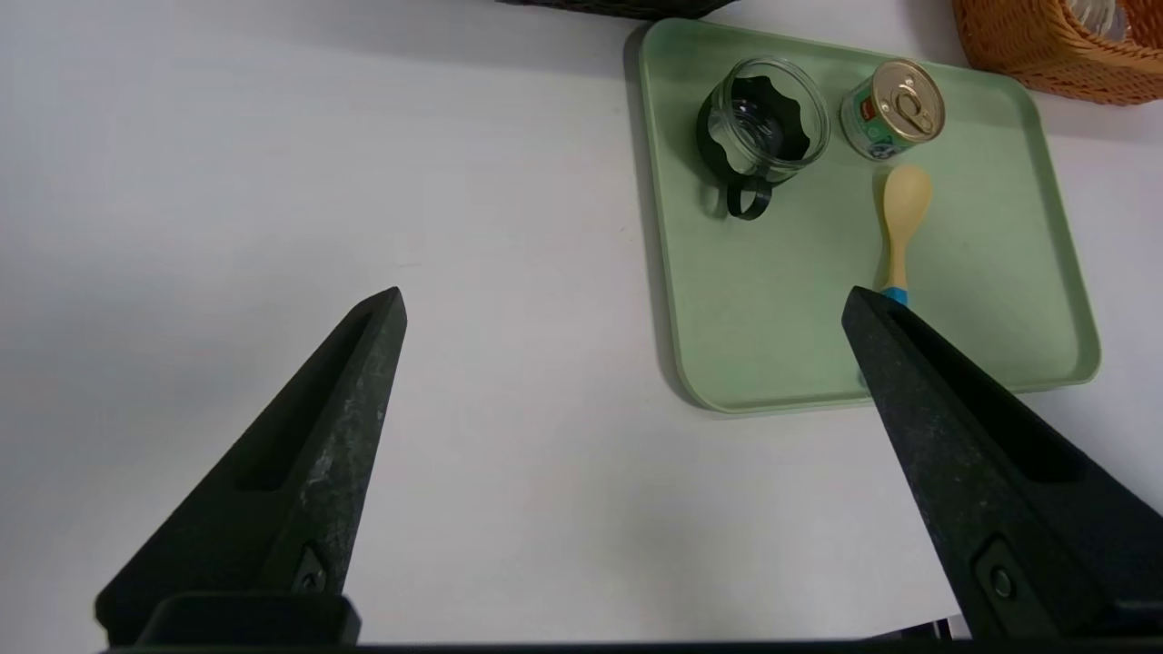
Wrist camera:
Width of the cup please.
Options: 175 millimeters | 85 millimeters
85 millimeters
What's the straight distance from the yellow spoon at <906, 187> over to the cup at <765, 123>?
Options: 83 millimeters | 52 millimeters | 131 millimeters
131 millimeters
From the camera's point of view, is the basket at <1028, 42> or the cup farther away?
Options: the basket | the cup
the basket
